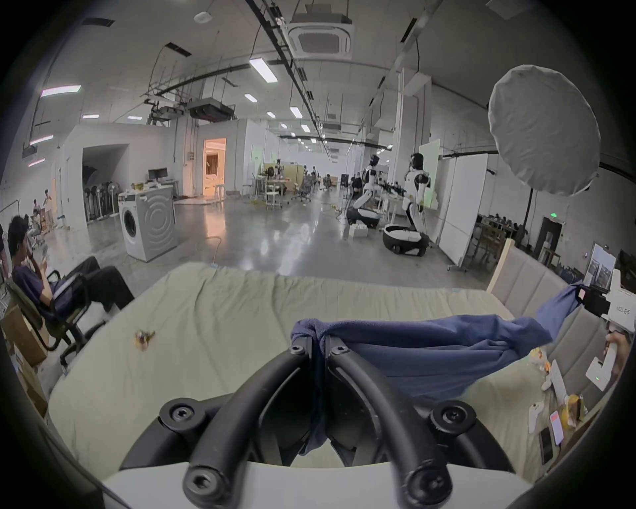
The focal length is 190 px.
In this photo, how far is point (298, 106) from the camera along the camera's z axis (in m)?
5.586

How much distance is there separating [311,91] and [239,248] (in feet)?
21.874

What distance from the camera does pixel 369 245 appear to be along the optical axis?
2906 millimetres

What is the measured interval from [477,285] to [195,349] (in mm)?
2954

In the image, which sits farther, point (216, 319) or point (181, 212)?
point (181, 212)

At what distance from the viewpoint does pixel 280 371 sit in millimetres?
71

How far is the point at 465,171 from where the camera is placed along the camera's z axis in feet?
7.077

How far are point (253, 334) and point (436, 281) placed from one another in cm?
217.0

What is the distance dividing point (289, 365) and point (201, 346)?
0.574 m

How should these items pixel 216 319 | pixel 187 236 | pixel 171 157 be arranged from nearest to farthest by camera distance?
pixel 216 319 → pixel 187 236 → pixel 171 157

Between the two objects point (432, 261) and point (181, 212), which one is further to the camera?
point (181, 212)

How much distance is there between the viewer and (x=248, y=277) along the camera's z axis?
87.1 centimetres

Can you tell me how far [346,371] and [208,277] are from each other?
3.059 feet

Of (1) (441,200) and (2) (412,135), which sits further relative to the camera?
(2) (412,135)

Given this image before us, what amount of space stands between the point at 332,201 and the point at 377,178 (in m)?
3.059

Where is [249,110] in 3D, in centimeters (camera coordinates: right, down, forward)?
(-263.5, -559.1, 557.0)

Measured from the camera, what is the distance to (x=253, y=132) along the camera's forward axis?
220.08 inches

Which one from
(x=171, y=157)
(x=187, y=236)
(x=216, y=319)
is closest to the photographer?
(x=216, y=319)

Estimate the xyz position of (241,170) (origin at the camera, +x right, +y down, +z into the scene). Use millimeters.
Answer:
(-2622, -2953, 5758)

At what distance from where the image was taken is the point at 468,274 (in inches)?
88.10

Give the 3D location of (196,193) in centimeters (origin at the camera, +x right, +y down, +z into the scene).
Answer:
(-462.5, -238.2, 596.7)

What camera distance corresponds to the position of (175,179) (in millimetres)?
5264

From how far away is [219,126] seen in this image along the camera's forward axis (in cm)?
518.1
